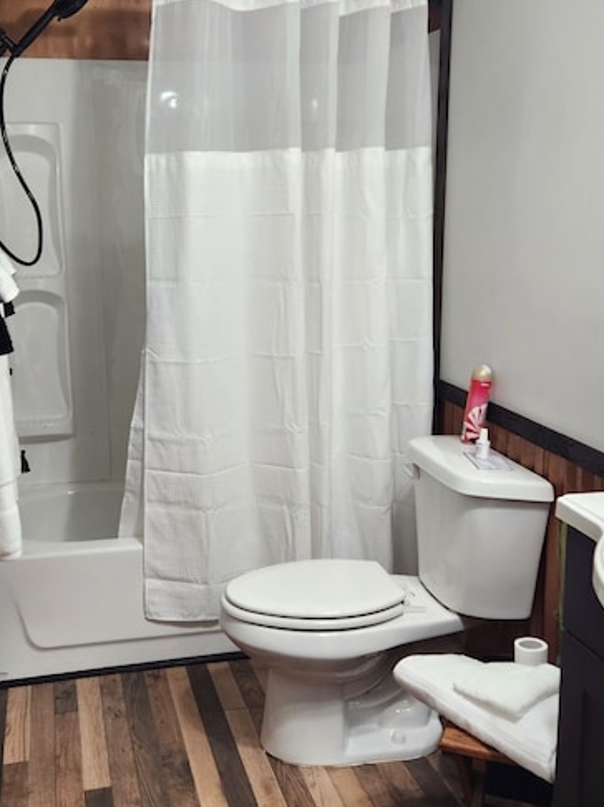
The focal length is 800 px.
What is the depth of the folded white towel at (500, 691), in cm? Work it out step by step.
Endpoints: (454, 688), (559, 689)
Real size ~ 21.2 cm
Size in the image = sqrt((559 - 454)**2 + (689 - 688)**2) = 105 px
Distance = focal length * real size / size in the image = 800 * 21.2 / 105 = 161.5 cm
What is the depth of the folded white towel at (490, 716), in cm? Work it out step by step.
Endpoints: (393, 675), (560, 675)
Real size ~ 33.3 cm
Size in the image = 560 - 393 = 167 px
Distance = focal length * real size / size in the image = 800 * 33.3 / 167 = 159.5 cm
